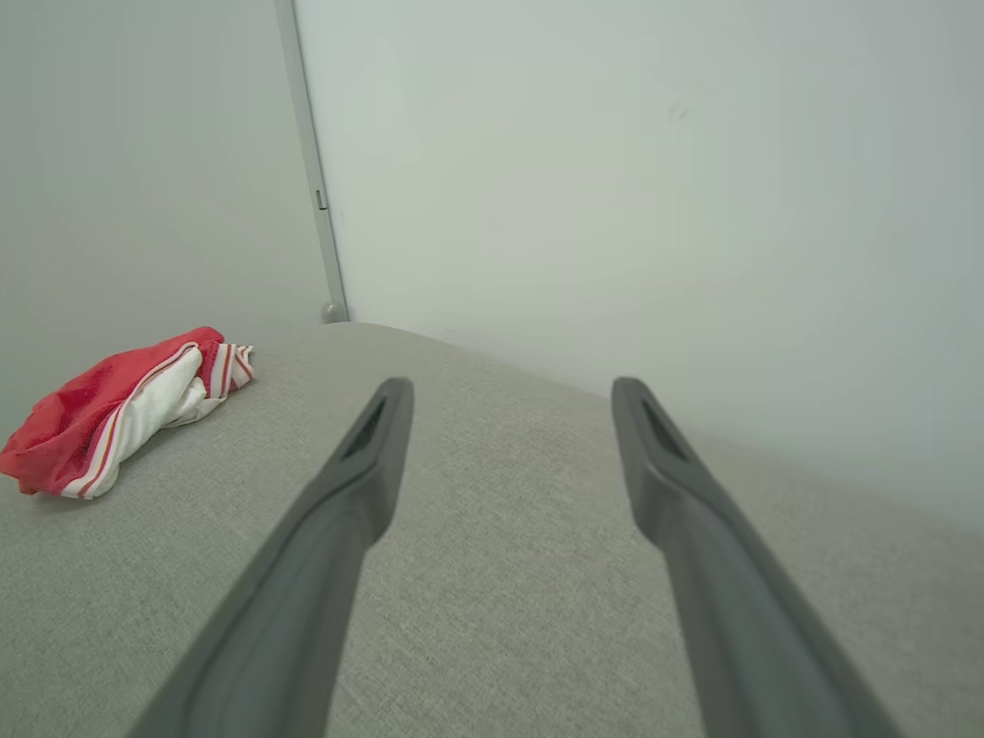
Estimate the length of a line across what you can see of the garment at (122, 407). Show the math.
Real size ≈ 21.2 cm
Endpoints: (19, 487), (220, 333)
Size in the image = sqrt((220 - 19)^2 + (487 - 333)^2) = 253 px
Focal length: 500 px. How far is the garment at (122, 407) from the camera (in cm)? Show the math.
Distance = focal length * real size / size in the image = 500 * 21.2 / 253 = 41.9 cm
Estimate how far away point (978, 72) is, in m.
0.37
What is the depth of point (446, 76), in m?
0.69
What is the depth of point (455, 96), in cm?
69.0
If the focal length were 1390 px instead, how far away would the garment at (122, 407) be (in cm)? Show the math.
Distance = focal length * real size / size in the image = 1390 * 21.2 / 253 = 116.5 cm
